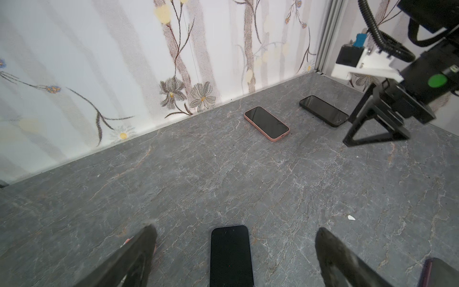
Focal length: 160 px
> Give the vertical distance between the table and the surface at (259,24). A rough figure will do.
20 cm.
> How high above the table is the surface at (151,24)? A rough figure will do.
25 cm.
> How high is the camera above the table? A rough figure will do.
33 cm.
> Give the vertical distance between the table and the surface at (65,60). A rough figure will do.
21 cm.
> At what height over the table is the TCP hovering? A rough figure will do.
23 cm.
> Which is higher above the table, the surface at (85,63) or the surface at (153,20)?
The surface at (153,20).
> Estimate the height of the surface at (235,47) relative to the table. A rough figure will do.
15 cm.
